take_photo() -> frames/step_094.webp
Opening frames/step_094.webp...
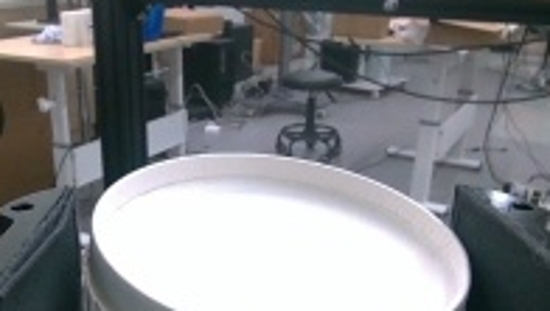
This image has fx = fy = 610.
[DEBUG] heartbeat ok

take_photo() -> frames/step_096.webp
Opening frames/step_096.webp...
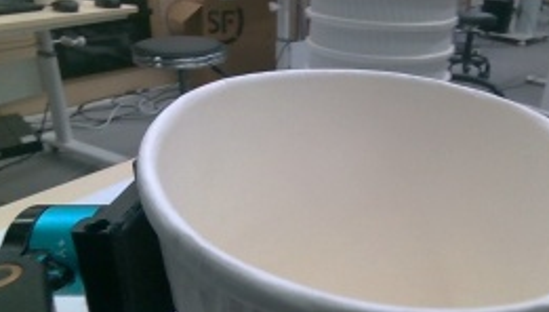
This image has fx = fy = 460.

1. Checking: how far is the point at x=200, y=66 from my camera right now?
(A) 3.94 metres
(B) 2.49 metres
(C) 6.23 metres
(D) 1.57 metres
(D) 1.57 metres
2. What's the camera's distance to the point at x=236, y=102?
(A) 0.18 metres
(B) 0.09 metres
(B) 0.09 metres
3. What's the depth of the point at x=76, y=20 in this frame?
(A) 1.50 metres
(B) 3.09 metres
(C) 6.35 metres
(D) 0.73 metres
(A) 1.50 metres
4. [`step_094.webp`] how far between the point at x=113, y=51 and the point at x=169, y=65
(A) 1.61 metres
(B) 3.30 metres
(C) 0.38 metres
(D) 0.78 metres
(A) 1.61 metres
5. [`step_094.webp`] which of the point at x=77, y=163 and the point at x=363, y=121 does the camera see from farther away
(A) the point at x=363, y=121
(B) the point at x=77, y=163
(A) the point at x=363, y=121
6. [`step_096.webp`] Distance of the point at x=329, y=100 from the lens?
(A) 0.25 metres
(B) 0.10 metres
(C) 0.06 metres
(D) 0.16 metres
(B) 0.10 metres
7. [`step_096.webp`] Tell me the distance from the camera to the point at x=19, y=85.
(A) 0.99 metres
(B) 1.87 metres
(B) 1.87 metres
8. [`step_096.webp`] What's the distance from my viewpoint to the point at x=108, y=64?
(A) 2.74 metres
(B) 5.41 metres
(A) 2.74 metres
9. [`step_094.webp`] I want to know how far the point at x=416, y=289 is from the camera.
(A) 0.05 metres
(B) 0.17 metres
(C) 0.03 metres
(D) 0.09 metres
(D) 0.09 metres
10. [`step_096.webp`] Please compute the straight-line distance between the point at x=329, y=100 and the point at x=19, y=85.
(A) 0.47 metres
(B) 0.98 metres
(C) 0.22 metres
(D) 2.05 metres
(D) 2.05 metres
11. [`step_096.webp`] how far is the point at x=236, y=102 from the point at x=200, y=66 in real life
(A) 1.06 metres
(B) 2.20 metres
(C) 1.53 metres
(C) 1.53 metres
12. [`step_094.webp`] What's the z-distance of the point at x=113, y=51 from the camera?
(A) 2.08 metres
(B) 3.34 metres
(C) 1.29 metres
(C) 1.29 metres
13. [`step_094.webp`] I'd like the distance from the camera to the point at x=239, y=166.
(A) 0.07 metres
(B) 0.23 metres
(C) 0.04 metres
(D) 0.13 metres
(D) 0.13 metres
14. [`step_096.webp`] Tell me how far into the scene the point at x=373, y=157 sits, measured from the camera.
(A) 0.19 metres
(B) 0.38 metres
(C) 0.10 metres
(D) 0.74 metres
(C) 0.10 metres
